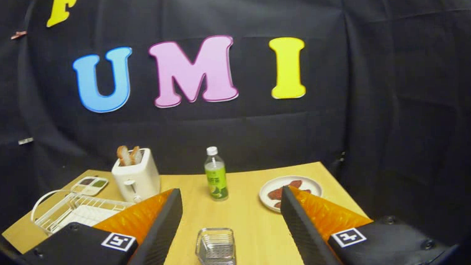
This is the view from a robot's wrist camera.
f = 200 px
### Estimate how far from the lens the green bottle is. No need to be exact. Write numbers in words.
Five hundred seventy-eight millimetres.

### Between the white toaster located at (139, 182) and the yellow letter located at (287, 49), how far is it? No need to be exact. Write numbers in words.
Eight hundred twenty millimetres.

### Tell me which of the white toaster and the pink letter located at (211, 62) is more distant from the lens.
The pink letter.

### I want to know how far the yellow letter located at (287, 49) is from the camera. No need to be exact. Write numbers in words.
Eight hundred thirty-five millimetres.

